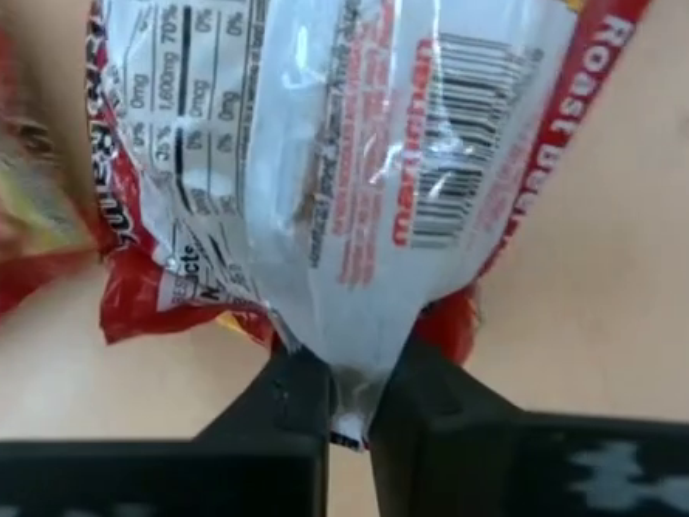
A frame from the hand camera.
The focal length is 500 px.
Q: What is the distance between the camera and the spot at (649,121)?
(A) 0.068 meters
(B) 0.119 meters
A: B
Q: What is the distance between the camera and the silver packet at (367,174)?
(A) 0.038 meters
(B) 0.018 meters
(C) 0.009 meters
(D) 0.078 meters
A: D
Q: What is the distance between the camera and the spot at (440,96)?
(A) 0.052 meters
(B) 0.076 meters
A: B
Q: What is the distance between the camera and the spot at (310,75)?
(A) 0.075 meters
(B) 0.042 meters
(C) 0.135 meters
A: A
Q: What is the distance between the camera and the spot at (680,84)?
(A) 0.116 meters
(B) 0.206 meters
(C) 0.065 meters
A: A
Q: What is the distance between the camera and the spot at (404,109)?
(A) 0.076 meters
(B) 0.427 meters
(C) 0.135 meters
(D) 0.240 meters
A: A
